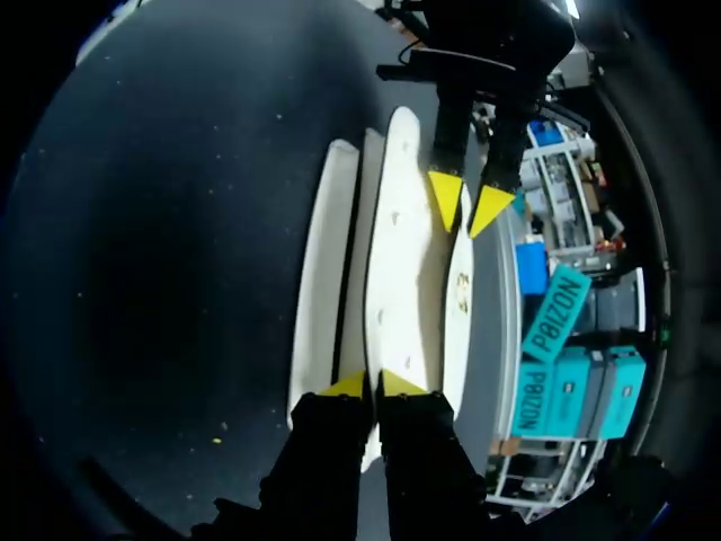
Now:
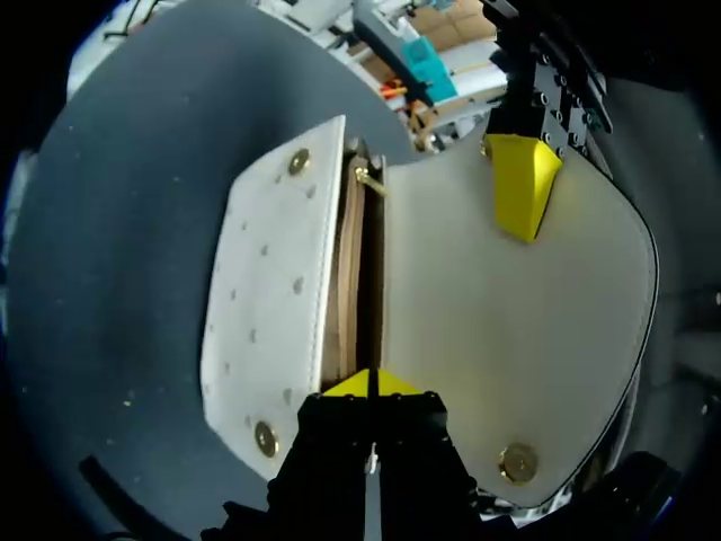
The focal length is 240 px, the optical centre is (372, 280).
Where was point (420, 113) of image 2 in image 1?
hidden
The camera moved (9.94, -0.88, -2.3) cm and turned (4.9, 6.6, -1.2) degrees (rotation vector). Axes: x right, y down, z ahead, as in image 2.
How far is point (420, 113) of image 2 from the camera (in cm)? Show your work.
Same point in image 1: hidden, so can't triangulate
Depth by eye ≈ 274.3 cm
